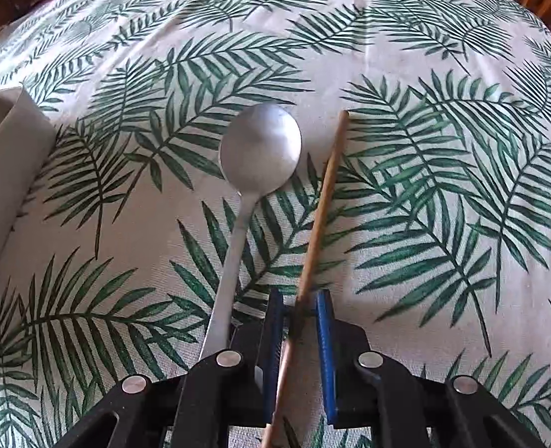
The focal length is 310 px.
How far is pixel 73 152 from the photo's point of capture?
7.26 inches

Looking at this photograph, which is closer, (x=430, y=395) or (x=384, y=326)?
(x=430, y=395)

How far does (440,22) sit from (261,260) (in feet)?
0.989

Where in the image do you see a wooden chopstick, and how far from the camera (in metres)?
(328,183), 0.152 metres

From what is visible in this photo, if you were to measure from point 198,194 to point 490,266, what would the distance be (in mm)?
157

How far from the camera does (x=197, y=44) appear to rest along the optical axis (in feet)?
0.745

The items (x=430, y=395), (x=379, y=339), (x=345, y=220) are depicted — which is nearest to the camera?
(x=430, y=395)

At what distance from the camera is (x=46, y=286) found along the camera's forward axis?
0.141m

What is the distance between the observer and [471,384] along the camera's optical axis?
61 millimetres

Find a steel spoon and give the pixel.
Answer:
(261, 148)

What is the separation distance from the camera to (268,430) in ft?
0.349

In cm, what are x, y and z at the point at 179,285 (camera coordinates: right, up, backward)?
(-4.5, -2.8, -13.7)

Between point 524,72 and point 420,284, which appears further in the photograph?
point 524,72

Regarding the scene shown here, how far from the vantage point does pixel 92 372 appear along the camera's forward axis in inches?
4.73

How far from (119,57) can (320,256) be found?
0.264 metres

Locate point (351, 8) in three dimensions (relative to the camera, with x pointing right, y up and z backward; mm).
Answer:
(70, 213, -242)

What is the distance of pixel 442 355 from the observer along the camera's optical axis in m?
0.113

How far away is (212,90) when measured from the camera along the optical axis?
0.194 m

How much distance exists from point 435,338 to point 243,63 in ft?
0.705
